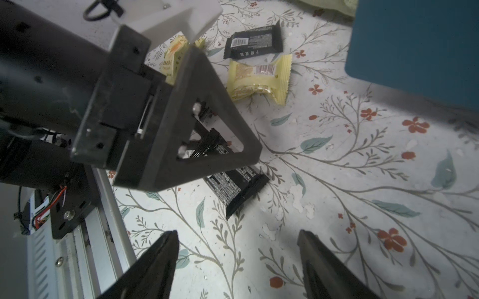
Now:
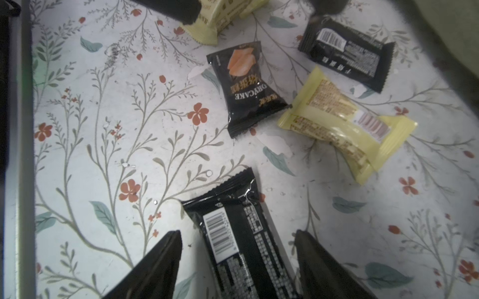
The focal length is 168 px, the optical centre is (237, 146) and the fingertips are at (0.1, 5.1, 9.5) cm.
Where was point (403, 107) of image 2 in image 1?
[300, 50]
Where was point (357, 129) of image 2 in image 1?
[257, 76]
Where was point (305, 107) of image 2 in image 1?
[234, 83]
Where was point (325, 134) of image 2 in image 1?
[246, 89]
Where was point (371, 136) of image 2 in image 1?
[266, 75]
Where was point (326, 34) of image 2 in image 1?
[234, 41]
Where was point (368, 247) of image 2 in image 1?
[299, 134]
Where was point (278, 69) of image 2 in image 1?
[220, 75]
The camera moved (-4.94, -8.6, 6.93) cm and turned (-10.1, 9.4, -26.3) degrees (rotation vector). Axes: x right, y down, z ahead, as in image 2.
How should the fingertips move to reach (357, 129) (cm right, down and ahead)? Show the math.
Same point in image 1: (257, 76)
Lens distortion: small
Corrected for the turn = (257, 76) rotated by (10.1, -9.4, 26.3) degrees = (269, 53)
Shift in x = 269 - 357 = -88 px
Pixels from centre = 269 - 237 = 32 px
Depth = (focal length · move right - pixels from centre · move ahead) / shift = (168 · (-4.94) - 32 · 6.93) / (-88) = (-829.92 - 221.76) / (-88) = -1051.68 / (-88) = 12.0 cm
Right of the camera = (x - centre x) · depth / focal length = (357 - 237) · 12.0 / 168 = 8.6 cm
Down from the camera = (y - centre y) · depth / focal length = (129 - 146) · 12.0 / 168 = -1.2 cm
Offset = (right, down, depth) - fingertips = (8.6, -1.2, 12.0) - (0.1, 5.1, 9.5) = (8.5, -6.3, 2.5) cm
Between the fingers? no
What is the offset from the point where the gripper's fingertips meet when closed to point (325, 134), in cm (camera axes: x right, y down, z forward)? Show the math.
Same point in image 1: (246, 89)
Lens distortion: small
Corrected for the turn = (246, 89) rotated by (10.1, -9.4, 26.3) degrees = (252, 60)
Shift in y = 60 - 134 = -74 px
Pixels from centre = 60 - 146 = -86 px
Depth = (focal length · move down - pixels from centre · move ahead) / shift = (168 · (-8.6) - (-86) · 6.93) / (-74) = (-1444.8 - (-595.98)) / (-74) = -848.82 / (-74) = 11.5 cm
Right of the camera = (x - centre x) · depth / focal length = (325 - 237) · 11.5 / 168 = 6.0 cm
Down from the camera = (y - centre y) · depth / focal length = (134 - 146) · 11.5 / 168 = -0.8 cm
Offset = (right, down, depth) - fingertips = (6.0, -0.8, 11.5) - (0.1, 5.1, 9.5) = (5.9, -5.9, 2.0) cm
Between the fingers? no
